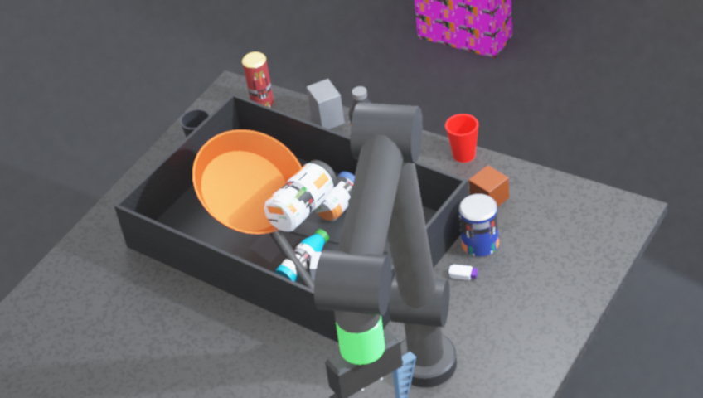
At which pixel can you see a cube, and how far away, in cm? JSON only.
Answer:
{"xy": [490, 185], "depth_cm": 288.0}

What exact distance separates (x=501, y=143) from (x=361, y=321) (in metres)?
2.023

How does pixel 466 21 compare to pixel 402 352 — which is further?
pixel 466 21

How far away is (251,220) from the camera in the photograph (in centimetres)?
287.0

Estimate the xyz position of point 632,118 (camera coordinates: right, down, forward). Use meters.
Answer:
(0.794, -0.229, 3.977)

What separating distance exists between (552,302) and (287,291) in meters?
0.511

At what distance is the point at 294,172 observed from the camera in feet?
9.607

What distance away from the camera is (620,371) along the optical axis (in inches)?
131.19

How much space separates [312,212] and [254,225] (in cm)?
14.7

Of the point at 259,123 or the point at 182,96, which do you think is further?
the point at 182,96

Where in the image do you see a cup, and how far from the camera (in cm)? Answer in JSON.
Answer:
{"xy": [463, 137], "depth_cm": 296.1}

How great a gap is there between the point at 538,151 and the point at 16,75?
1.679 meters

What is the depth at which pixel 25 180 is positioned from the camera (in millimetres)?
4067

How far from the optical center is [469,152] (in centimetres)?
300.2

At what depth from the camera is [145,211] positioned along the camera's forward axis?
2.951m

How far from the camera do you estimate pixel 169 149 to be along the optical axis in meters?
3.161

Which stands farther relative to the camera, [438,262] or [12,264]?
[12,264]

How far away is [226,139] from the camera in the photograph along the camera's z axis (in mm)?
2909

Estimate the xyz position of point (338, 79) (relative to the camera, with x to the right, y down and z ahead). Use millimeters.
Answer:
(-39, -362, 4248)
